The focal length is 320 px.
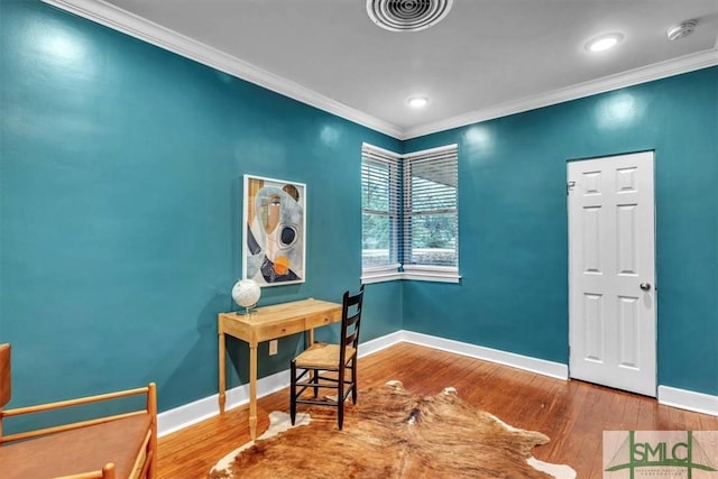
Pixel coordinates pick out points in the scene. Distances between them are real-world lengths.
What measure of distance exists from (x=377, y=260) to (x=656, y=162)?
2.75 metres

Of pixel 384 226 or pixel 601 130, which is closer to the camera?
pixel 601 130

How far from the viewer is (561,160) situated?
10.1 ft

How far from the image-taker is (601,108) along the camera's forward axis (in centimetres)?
287

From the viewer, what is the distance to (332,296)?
10.8ft

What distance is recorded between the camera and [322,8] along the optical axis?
6.35 ft

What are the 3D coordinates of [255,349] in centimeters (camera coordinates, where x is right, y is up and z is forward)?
(-70, -74, 213)

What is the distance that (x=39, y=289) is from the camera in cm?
173

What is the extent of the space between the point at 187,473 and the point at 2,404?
0.93 metres

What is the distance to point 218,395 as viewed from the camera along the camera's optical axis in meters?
2.44

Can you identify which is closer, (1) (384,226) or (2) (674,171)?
(2) (674,171)

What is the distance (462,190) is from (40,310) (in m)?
3.70

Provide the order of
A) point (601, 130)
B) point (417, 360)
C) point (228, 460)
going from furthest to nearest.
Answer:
point (417, 360)
point (601, 130)
point (228, 460)

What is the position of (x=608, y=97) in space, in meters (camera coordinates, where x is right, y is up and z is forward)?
(2.23, 1.27, 2.84)

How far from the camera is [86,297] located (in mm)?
1873

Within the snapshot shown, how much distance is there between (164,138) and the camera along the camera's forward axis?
7.18ft

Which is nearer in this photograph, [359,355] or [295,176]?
[295,176]

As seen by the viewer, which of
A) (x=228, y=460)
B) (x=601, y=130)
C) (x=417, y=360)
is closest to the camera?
(x=228, y=460)

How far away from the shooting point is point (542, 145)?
3.19 metres

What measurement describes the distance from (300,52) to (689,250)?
3.40 meters

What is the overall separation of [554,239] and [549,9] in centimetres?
198

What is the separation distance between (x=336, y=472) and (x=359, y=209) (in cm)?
249

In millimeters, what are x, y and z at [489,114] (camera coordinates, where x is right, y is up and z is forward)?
(1436, 1368, 3498)
